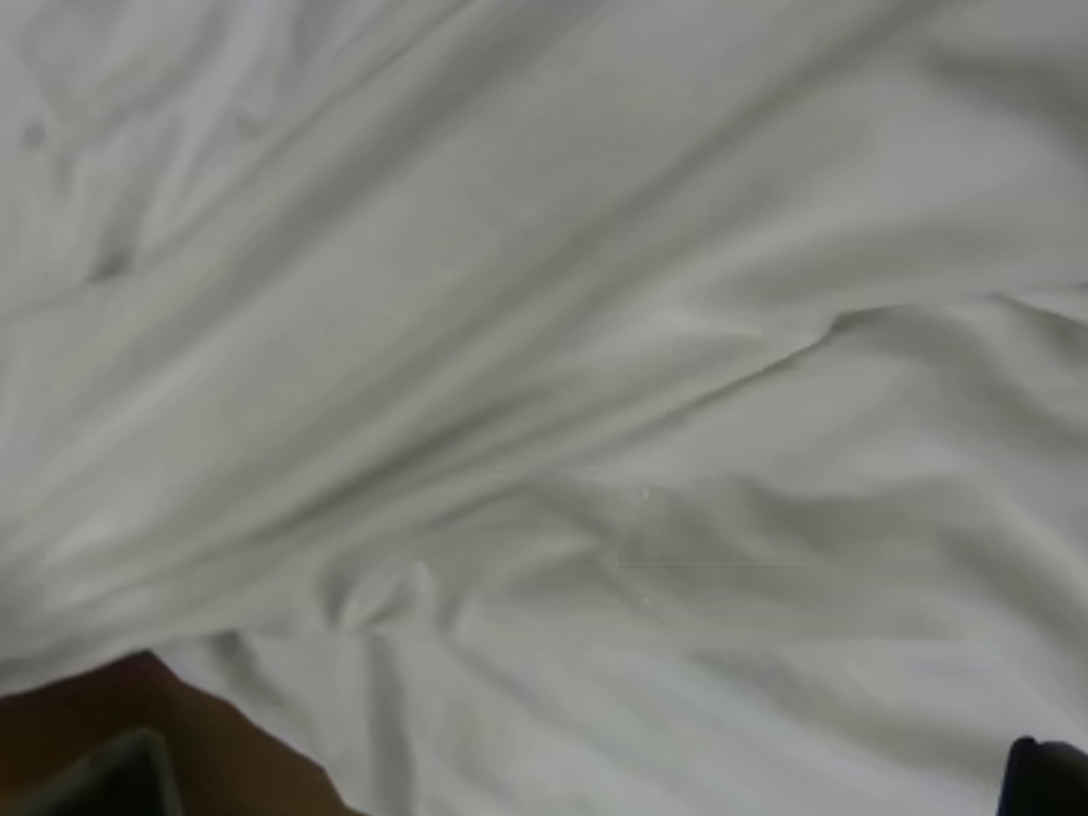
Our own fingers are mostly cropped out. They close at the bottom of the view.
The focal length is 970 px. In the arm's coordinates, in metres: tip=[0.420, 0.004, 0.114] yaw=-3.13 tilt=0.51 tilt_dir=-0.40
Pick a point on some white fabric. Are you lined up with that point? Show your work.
White fabric: at (733, 351)
Where the gripper would land: (883, 472)
Offset right in the image ≈ -0.035 m
Offset up in the image ≈ 0.023 m
Image right, in the arm's axes = (cos(yaw), sin(yaw)) = (cos(-3.13), sin(-3.13)) = (-1.000, -0.012)
Image up, in the arm's axes = (-sin(yaw), cos(yaw)) = (0.012, -1.000)
Move = offset right · image right + offset up · image up = -0.035 · (-1.000, -0.012) + 0.023 · (0.012, -1.000) = (0.035, -0.023) m
Target = tip + move = (0.420, 0.004) + (0.035, -0.023) = (0.455, -0.019) m
Length of the move = √(0.035² + (-0.023)²) = 0.042 m
Lined up (within 0.02 m)? 0.042 ≥ 0.02, so no
